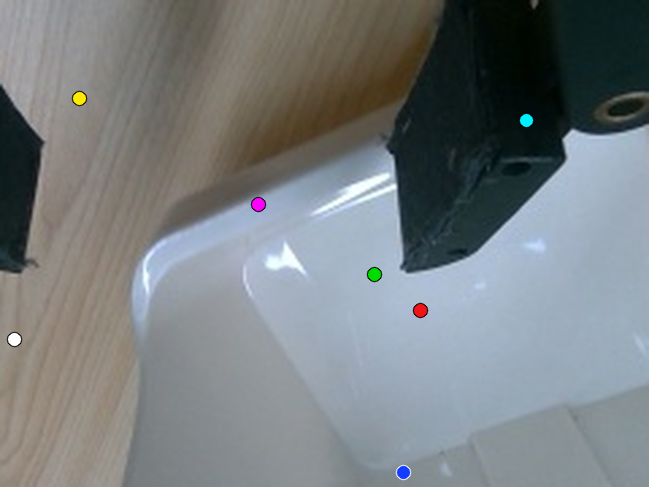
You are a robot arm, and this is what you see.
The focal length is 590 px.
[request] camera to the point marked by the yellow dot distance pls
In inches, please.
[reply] 6.0 inches, roughly.
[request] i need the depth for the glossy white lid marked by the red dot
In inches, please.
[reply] It's about 8.0 inches away.
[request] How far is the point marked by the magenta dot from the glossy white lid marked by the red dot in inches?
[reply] Somewhere around 4.0 inches.
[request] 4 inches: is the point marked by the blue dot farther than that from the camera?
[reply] Yes.
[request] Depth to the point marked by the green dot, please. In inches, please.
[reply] Roughly 7.6 inches from the viewpoint.
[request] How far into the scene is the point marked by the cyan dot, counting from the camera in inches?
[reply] Its depth is about 2.9 inches.
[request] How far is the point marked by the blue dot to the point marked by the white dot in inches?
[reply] Roughly 6.2 inches in a straight line.
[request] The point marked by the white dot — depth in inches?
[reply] Looks like 7.6 inches.
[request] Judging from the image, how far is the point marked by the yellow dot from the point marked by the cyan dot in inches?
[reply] Looks like 4.8 inches.
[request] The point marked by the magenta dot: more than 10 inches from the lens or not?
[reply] No.
